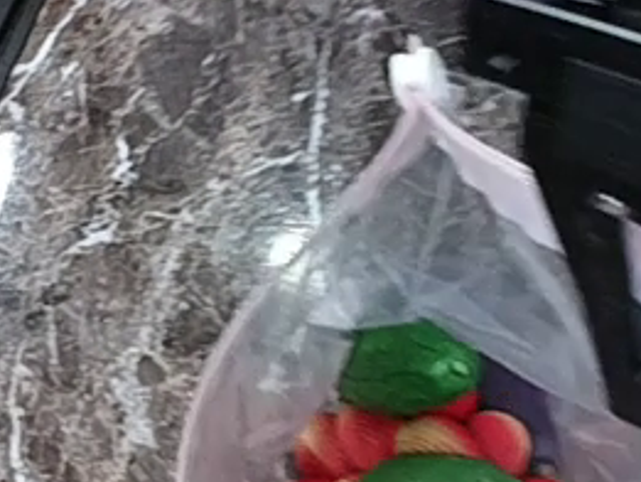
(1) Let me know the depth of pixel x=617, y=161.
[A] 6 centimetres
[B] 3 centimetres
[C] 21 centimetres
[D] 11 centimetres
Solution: [D]
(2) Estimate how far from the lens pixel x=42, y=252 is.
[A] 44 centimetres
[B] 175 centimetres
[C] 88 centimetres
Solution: [A]
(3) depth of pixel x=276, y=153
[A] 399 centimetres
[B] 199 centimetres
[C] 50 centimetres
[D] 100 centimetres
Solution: [C]
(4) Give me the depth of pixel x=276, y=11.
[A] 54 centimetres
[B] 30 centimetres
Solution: [A]
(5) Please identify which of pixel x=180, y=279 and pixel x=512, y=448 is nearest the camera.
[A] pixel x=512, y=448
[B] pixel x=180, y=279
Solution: [A]
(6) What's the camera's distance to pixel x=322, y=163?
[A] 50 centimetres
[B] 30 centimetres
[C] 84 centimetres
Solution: [A]
